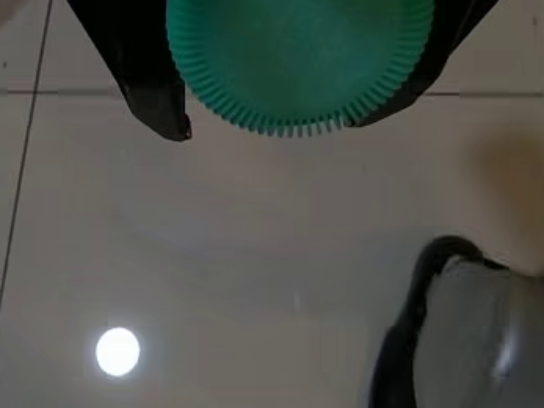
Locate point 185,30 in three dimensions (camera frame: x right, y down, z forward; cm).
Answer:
(-1.0, -2.0, 7.1)

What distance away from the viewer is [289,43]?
0.072 meters

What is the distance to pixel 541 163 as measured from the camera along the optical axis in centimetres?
60.2

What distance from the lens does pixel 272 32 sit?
0.071 meters

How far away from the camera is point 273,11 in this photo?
0.069 meters

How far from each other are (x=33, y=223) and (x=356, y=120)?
599 mm

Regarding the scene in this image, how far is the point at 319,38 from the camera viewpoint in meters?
0.072

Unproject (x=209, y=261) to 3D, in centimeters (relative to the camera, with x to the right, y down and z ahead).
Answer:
(-6.1, 5.6, 60.5)

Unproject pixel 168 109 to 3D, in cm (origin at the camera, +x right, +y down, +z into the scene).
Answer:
(-1.5, -1.4, 8.9)

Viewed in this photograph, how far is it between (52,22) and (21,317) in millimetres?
312

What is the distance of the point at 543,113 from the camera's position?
0.612m

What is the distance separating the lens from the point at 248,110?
0.253 feet

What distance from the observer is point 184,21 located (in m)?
0.070

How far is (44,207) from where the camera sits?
2.047ft
